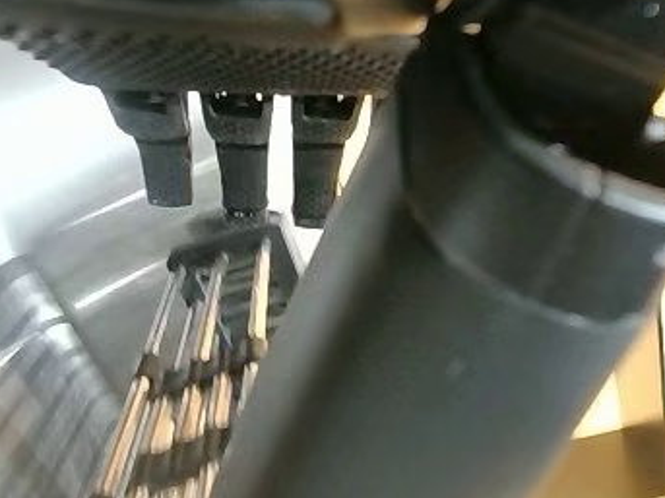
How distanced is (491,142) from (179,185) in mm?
118

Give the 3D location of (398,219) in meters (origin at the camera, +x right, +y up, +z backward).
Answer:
(0.006, 0.002, -0.054)

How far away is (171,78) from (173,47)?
1.4 cm

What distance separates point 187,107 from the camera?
133 mm

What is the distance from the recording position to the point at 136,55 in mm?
73

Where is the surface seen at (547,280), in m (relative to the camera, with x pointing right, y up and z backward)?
(0.018, -0.003, -0.051)

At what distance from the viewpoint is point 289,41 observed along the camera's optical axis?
64mm

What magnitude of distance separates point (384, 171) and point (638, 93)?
0.077 ft

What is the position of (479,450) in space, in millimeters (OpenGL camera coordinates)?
(15, -20, -59)

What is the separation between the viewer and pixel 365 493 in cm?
6.3

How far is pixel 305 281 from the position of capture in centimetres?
6.7

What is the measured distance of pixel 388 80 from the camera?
0.085 metres

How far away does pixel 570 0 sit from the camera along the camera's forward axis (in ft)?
0.168

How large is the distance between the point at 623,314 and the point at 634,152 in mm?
15

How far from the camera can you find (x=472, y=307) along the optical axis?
0.173ft

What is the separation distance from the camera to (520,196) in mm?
49
